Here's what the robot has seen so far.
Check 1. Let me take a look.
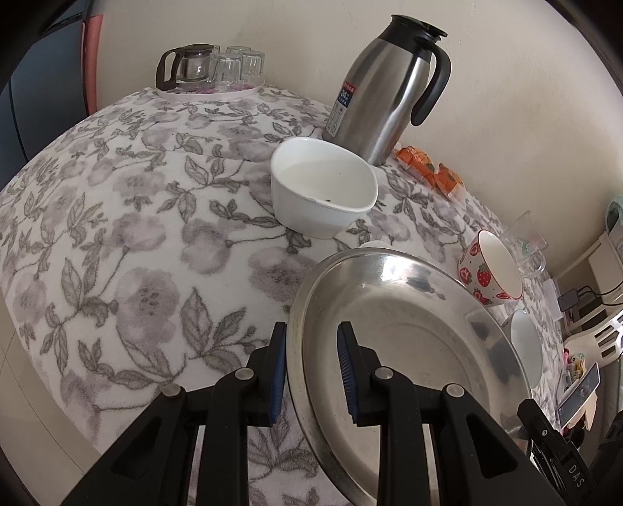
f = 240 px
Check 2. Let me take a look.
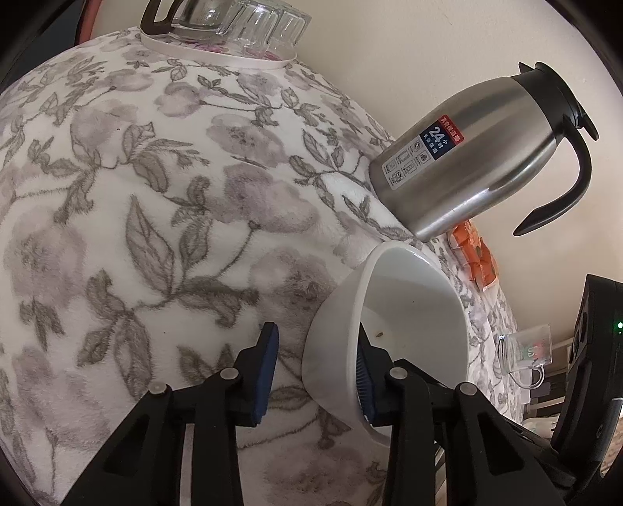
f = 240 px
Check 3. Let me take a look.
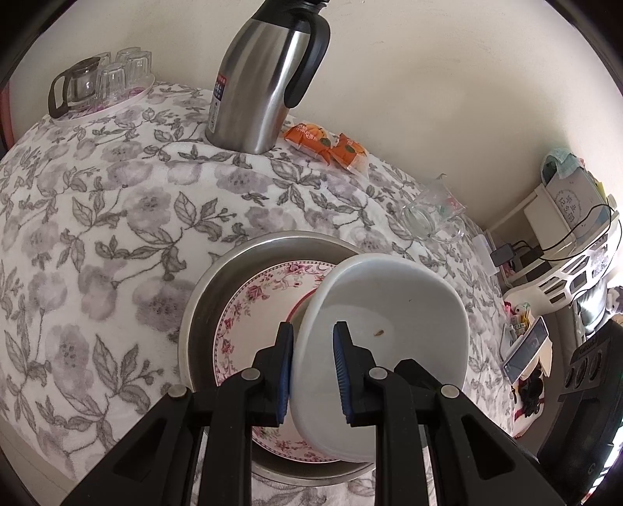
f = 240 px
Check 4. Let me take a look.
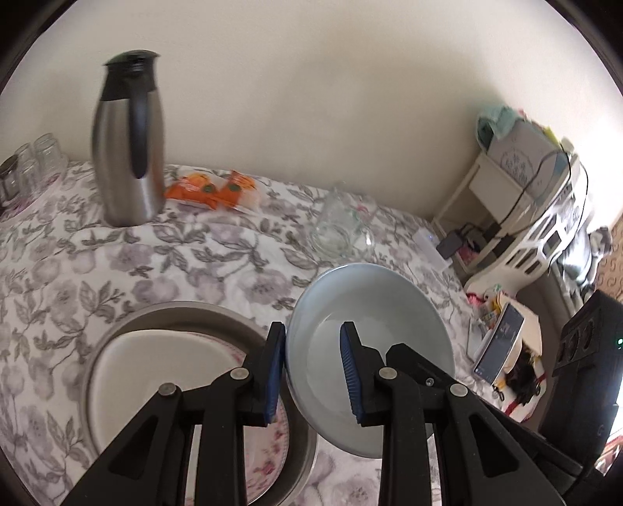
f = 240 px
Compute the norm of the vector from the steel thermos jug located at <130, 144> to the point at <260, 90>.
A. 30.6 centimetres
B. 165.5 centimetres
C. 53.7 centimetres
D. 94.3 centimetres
A.

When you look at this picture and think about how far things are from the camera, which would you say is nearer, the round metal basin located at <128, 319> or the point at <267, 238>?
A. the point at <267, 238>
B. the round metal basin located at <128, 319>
B.

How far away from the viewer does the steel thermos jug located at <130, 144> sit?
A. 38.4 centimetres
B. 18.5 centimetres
B.

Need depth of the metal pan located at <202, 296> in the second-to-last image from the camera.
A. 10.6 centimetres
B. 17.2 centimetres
B.

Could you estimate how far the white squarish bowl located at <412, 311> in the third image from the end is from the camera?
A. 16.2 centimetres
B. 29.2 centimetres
A.

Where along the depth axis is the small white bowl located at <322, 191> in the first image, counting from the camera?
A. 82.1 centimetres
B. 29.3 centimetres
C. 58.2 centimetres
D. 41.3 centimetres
B.

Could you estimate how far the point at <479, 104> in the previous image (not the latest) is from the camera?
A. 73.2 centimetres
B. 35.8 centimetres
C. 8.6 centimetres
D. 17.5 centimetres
B.

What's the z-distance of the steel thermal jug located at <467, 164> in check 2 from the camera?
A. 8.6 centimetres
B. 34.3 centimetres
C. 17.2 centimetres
C.

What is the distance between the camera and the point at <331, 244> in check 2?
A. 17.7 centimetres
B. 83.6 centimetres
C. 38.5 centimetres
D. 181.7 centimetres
A.

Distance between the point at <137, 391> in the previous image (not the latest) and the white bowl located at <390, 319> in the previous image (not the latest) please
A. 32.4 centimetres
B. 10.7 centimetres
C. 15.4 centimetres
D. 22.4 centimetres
D.

